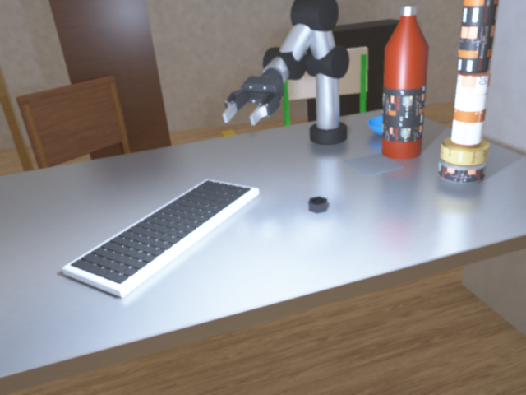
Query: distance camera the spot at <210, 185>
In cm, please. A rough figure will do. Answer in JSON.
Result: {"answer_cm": 91}
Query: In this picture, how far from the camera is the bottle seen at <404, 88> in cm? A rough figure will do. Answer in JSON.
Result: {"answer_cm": 93}
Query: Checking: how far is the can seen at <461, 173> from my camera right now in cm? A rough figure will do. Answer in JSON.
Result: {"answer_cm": 84}
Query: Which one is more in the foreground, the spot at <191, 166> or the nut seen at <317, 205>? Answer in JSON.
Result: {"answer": "nut seen at <317, 205>"}
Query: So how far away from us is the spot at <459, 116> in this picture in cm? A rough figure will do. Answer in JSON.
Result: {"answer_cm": 82}
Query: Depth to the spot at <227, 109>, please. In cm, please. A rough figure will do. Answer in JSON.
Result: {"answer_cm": 94}
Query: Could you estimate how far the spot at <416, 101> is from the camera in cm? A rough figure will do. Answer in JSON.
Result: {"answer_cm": 94}
